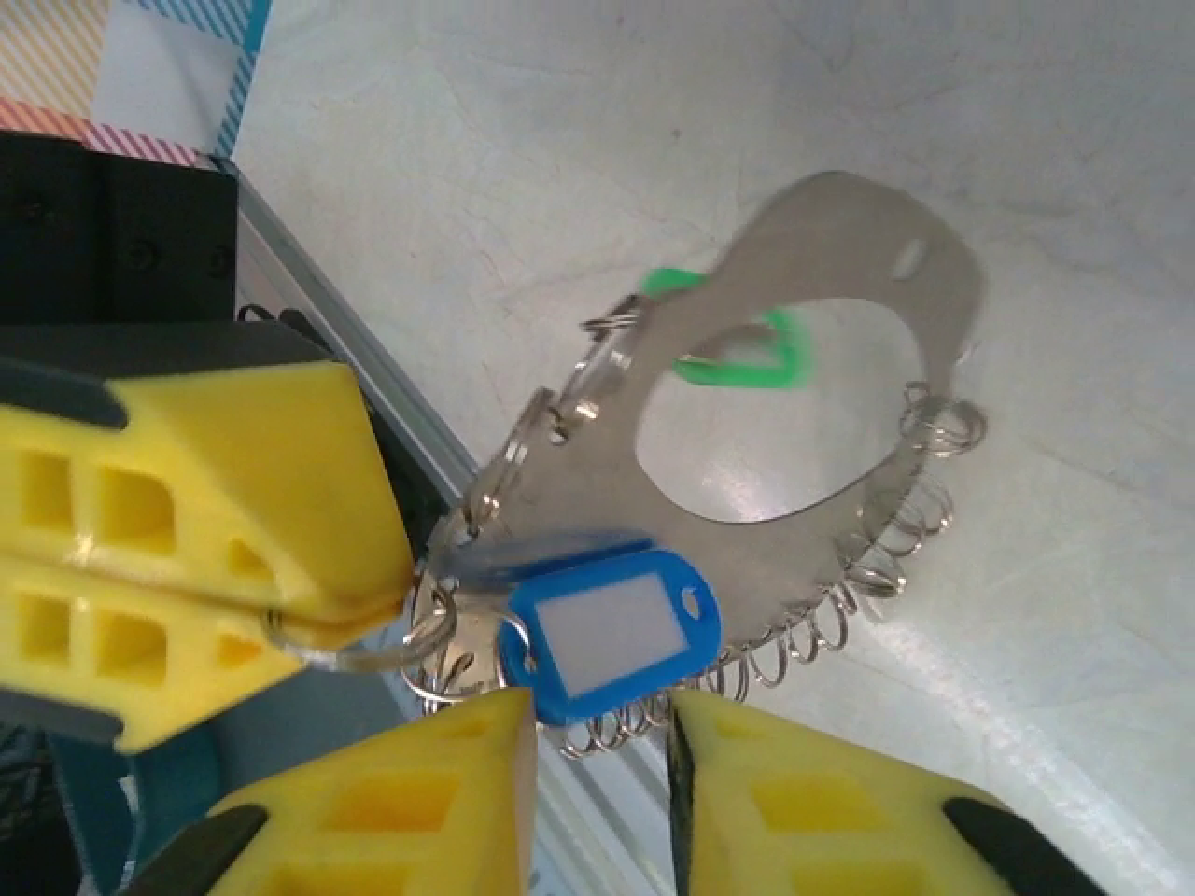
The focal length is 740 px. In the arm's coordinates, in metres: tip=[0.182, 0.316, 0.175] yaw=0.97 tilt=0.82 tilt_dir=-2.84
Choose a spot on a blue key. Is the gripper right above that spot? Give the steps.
Blue key: pixel (602, 639)
Going straight down, the gripper lands at: (633, 712)
Gap right in the picture ≈ -0.007 m
Gap up in the picture ≈ 0.009 m
Picture right, in the arm's axes = (cos(yaw), sin(yaw)) = (cos(0.97), sin(0.97)) = (0.565, 0.825)
Picture up, in the arm's axes = (-sin(yaw), cos(yaw)) = (-0.825, 0.565)
Move = gap right * picture right + gap up * picture up = -0.007 * (0.565, 0.825) + 0.009 * (-0.825, 0.565) = (-0.011, -0.001) m
Goal = tip + move = (0.182, 0.316) + (-0.011, -0.001) = (0.171, 0.315) m
Length of the move = sqrt((-0.011)^2 + (-0.001)^2) = 0.011 m
Lined up (within 0.02 m)? 0.011 < 0.02, so yes
